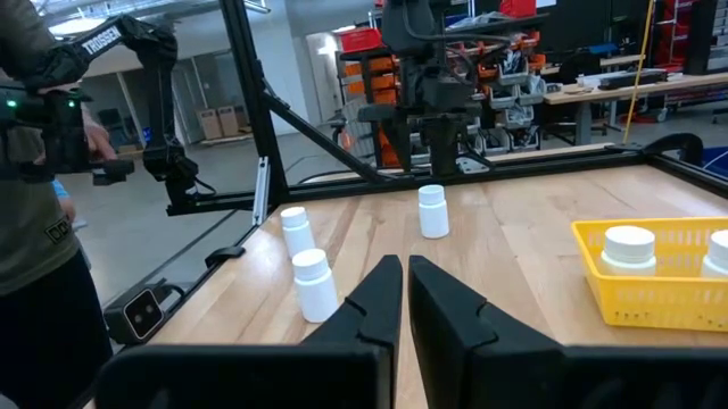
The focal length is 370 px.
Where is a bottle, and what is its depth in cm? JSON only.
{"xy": [316, 300], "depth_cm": 38.3}
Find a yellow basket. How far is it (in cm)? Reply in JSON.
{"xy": [671, 300], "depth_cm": 29.5}
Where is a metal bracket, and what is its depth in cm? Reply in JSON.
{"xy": [264, 168], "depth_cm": 76.2}
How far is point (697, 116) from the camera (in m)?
3.604
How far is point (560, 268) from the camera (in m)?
0.412
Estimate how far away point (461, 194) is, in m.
0.686
